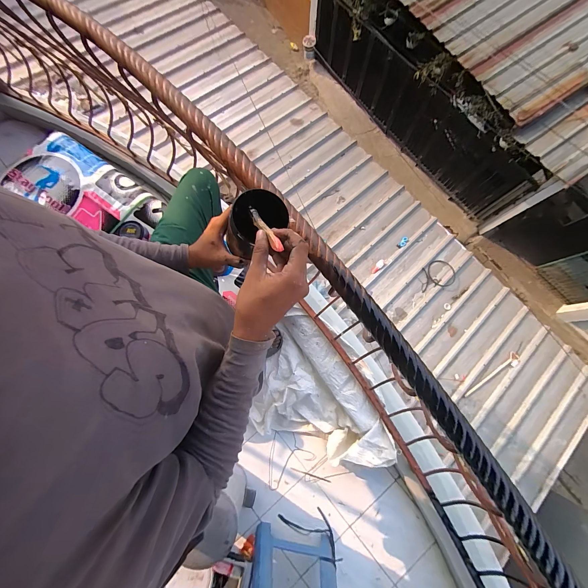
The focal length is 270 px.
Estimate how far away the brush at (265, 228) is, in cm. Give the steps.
Edges: (250, 208), (282, 252)
True span parallel to the image plane ≈ 7.2 cm
Span in pixels = √((282 − 250)² + (252 − 208)²) = 54 px
Distance = focal length × true span / span in pixels = 270 × 7.2 / 54 = 36.0 cm
